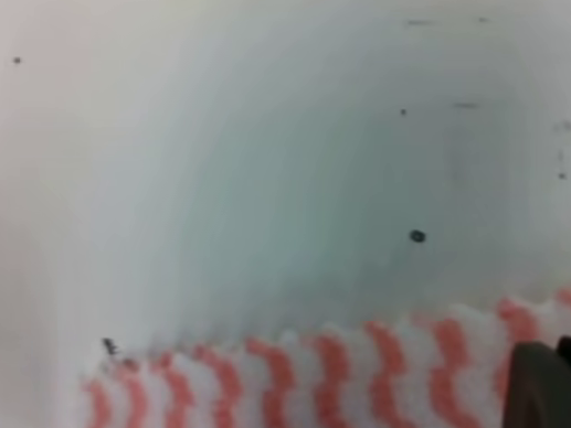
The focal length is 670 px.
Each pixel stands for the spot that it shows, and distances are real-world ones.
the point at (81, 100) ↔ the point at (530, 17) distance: 14 centimeters.
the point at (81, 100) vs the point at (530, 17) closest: The point at (530, 17).
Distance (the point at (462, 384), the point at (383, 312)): 3 centimeters.
